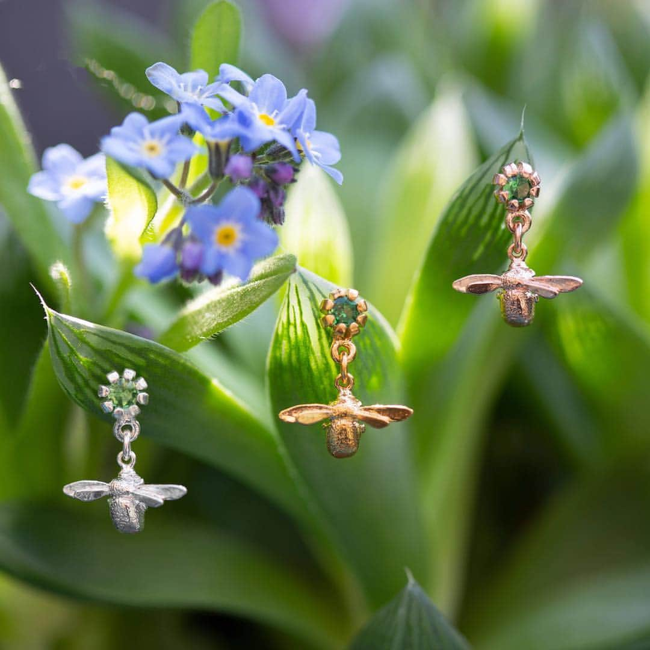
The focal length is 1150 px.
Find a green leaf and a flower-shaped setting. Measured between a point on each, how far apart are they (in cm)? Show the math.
Green leaf: at (382, 456), depth ≈ 14.9 cm
Flower-shaped setting: at (517, 186), depth ≈ 13.6 cm
Gap across the image ≈ 3.7 cm
Depth gap = 14.9 − 13.6 = 1.3 cm
Straight-line distance = √(gap across the image² + depth gap²) = √(3.7² + 1.3²) = 3.9 cm
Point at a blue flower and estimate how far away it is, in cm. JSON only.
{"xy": [232, 233], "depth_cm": 11.9}
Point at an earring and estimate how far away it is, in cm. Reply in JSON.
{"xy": [346, 403], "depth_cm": 13.3}
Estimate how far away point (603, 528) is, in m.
0.184
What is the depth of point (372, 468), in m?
0.149
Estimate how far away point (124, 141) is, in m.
0.120
